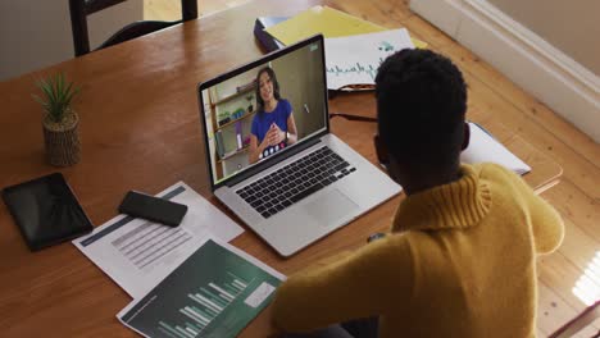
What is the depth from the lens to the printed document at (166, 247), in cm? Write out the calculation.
Edge pixels: (73, 243), (242, 228)
Physical size parallel to the image plane ~ 33.3 cm
Size in the image = sqrt((242 - 73)**2 + (243 - 228)**2) = 170 px
Focal length ~ 770 px
Depth = focal length * physical size / size in the image = 770 * 33.3 / 170 = 150.8 cm
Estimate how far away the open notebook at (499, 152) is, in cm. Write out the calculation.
Edge pixels: (461, 153), (531, 168)
Physical size parallel to the image plane ~ 16.4 cm
Size in the image = sqrt((531 - 461)**2 + (168 - 153)**2) = 72 px
Depth = focal length * physical size / size in the image = 770 * 16.4 / 72 = 175.4 cm
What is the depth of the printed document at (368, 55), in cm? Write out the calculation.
Edge pixels: (325, 59), (415, 46)
Physical size parallel to the image plane ~ 23.3 cm
Size in the image = sqrt((415 - 325)**2 + (59 - 46)**2) = 91 px
Depth = focal length * physical size / size in the image = 770 * 23.3 / 91 = 197.2 cm
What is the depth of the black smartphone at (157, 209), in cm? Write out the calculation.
Edge pixels: (121, 200), (184, 217)
Physical size parallel to the image plane ~ 13.2 cm
Size in the image = sqrt((184 - 121)**2 + (217 - 200)**2) = 65 px
Depth = focal length * physical size / size in the image = 770 * 13.2 / 65 = 156.4 cm
